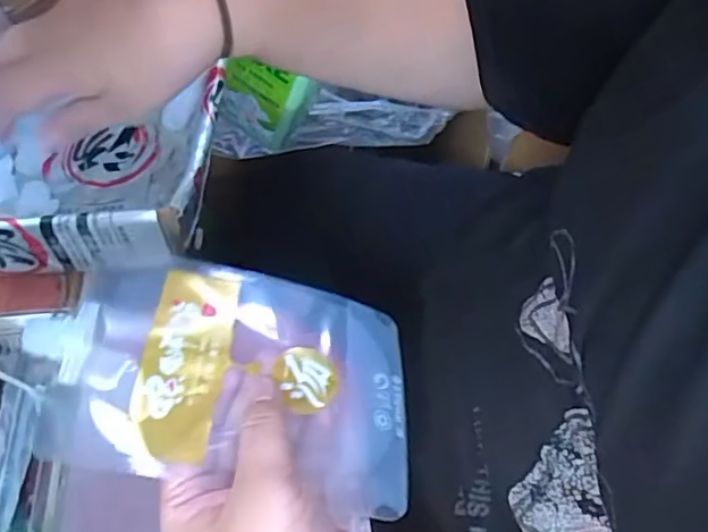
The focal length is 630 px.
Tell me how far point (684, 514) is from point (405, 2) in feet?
0.94

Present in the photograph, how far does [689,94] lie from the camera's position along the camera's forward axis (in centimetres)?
22.4

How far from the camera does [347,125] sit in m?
0.71

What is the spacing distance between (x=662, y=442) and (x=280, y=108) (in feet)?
1.44

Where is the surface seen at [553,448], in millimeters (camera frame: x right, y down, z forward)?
(85, 78, 286)

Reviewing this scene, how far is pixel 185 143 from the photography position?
47.0 centimetres

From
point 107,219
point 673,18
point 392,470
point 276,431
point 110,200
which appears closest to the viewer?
point 673,18

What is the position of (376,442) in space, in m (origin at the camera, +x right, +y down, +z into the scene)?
(0.010, 0.087, 0.324)

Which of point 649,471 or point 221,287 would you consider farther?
point 221,287

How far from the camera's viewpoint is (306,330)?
1.130 ft

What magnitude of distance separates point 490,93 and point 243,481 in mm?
279

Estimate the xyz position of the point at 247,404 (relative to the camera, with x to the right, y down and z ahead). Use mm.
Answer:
(-52, 67, 312)

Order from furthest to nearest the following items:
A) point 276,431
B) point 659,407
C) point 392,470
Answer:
point 392,470 > point 276,431 > point 659,407

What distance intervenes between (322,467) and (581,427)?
12.0 centimetres

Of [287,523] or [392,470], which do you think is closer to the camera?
[287,523]

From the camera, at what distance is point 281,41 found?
341mm

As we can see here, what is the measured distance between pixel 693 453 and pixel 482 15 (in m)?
0.27

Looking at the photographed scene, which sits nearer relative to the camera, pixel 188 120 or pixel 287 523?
pixel 287 523

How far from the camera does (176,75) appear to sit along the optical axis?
331 millimetres

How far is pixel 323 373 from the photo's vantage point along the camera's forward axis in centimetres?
33.1

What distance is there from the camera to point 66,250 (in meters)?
0.40

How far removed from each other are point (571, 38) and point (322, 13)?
152mm

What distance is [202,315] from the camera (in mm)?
328
